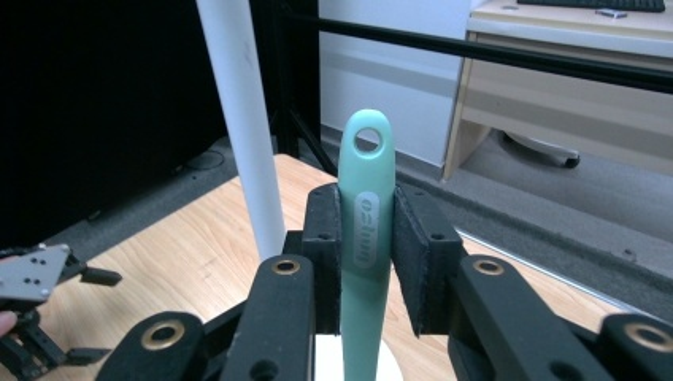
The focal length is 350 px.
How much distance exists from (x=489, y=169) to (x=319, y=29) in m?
1.09

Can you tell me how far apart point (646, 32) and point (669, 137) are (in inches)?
13.42

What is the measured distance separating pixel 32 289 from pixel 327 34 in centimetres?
162.2

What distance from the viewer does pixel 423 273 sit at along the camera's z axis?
77 mm

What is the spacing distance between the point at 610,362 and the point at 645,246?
5.677 feet

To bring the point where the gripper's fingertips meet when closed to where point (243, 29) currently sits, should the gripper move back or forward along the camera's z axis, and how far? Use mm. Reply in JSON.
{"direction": "forward", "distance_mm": 20}

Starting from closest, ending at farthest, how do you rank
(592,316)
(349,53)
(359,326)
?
(359,326), (592,316), (349,53)

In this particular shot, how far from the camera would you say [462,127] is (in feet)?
5.17

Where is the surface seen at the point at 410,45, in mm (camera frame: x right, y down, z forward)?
(238, -464, 1101)

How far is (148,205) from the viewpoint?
5.317 ft

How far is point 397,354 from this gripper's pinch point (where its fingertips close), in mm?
345

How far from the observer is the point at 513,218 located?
4.856 feet

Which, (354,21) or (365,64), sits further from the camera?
(365,64)

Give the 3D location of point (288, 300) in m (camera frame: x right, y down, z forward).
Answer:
(-0.008, 0.019, 0.060)

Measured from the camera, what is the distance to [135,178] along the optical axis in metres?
1.54

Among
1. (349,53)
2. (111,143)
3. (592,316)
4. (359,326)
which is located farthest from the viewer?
(349,53)

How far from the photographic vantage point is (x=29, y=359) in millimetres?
330

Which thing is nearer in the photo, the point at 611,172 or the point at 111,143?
the point at 111,143

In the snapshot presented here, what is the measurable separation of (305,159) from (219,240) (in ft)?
4.86

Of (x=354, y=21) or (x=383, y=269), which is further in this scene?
(x=354, y=21)

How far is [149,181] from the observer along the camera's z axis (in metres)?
1.63

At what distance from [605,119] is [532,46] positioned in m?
0.35

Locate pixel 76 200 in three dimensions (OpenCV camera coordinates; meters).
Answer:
(-1.029, 0.042, 1.361)

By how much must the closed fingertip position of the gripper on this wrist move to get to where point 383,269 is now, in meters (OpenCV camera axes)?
(0.007, 0.020, 0.005)

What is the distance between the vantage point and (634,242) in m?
1.35

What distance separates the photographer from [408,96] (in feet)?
5.11

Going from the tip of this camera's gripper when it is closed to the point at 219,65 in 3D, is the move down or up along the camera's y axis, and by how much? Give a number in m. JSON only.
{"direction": "up", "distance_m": 0.056}
